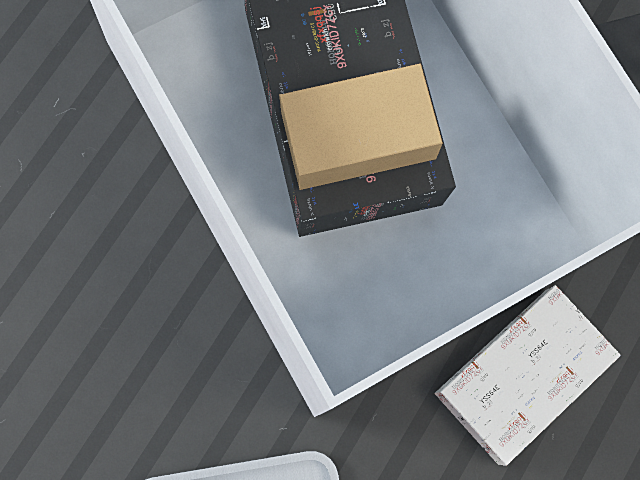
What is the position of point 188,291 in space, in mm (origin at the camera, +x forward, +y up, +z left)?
(834, -46, 118)

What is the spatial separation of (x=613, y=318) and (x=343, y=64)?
337mm

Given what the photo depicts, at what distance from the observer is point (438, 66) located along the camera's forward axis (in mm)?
889

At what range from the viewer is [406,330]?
83.4cm

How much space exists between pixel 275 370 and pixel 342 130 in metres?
0.224

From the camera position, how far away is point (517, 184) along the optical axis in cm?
86.8

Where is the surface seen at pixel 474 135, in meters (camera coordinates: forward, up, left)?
(0.876, 0.098, -0.146)

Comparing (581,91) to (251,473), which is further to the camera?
(251,473)

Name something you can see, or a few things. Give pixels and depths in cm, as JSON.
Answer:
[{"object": "box", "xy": [527, 375], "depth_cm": 80.3}]

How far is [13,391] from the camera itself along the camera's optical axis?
807mm

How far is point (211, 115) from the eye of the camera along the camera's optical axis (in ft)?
2.842

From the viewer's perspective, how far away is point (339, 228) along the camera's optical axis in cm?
85.0

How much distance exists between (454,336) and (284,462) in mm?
249

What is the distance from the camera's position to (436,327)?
836 millimetres

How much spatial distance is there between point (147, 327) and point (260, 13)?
0.967 ft

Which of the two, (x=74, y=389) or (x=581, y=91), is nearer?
(x=581, y=91)

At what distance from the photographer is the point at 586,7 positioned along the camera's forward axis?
91.4 cm
